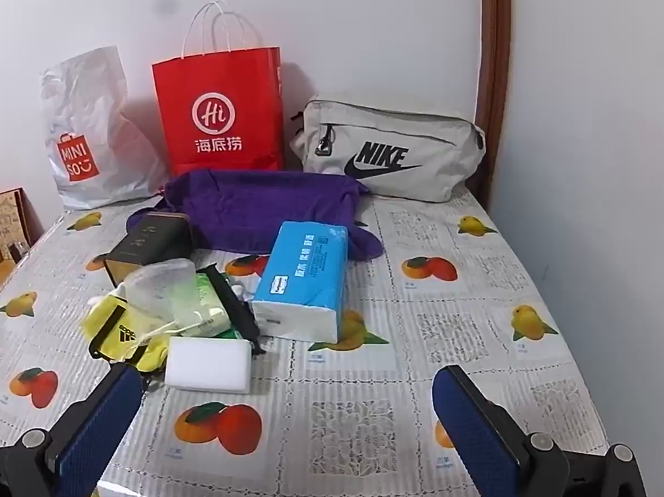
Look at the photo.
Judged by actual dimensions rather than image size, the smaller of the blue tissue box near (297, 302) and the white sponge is the white sponge.
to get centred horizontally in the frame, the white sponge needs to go right.
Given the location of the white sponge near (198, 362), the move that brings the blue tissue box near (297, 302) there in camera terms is 4 inches to the left, 2 inches down and 1 inch back.
